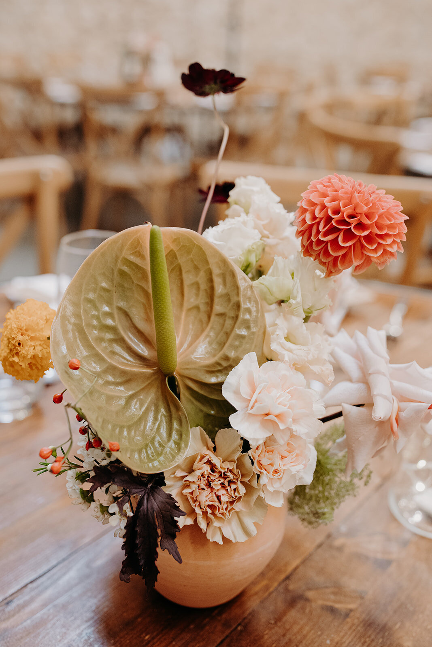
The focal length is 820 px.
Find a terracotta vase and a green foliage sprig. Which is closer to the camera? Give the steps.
Terracotta vase: pixel (218, 563), depth ≈ 61.5 cm
Green foliage sprig: pixel (326, 483), depth ≈ 70.0 cm
Compare the depths: 61.5 < 70.0
Closer: terracotta vase
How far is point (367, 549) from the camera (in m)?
0.746
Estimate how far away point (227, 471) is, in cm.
59.2
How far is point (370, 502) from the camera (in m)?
0.811
